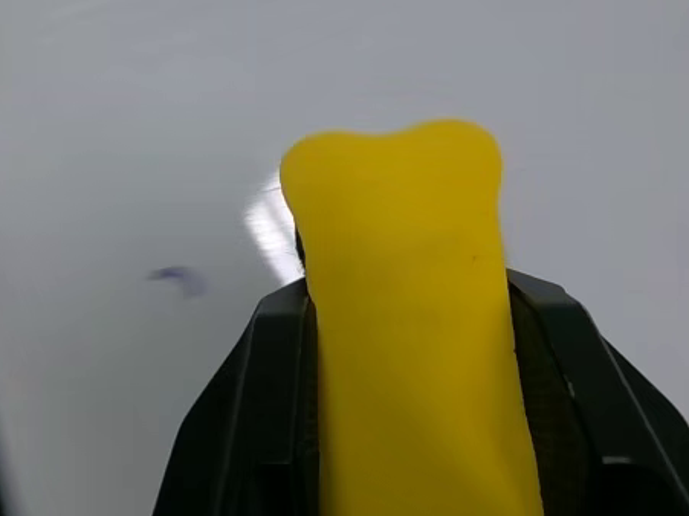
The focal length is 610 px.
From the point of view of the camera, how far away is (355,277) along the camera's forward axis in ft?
0.280

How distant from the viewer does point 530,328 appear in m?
0.080

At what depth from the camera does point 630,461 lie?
0.199 feet

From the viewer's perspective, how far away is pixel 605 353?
7.2 cm

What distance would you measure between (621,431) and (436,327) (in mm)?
26

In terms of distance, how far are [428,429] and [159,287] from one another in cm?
5.8

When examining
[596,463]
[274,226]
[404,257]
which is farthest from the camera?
[274,226]

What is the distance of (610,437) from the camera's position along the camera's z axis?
0.063m

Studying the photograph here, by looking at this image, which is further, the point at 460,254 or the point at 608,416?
the point at 460,254

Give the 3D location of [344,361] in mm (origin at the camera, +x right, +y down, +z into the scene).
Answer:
(0, 14, 80)

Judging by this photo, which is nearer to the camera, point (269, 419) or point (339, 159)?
point (269, 419)

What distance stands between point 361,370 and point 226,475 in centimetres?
2.5

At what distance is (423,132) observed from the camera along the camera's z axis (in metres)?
0.096

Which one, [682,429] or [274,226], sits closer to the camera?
[682,429]

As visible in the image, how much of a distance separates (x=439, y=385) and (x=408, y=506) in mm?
15

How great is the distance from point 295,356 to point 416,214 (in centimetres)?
2.9

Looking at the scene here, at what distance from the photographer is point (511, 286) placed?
9.1 cm

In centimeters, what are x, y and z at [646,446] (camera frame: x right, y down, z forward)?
(3.1, 1.9, 6.2)

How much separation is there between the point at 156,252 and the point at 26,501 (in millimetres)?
45

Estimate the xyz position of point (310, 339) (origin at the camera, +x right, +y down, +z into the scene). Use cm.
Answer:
(-0.4, 1.1, 8.1)

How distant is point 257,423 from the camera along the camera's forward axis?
0.212 ft

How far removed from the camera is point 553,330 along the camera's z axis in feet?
0.250

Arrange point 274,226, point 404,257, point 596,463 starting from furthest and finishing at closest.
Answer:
point 274,226
point 404,257
point 596,463
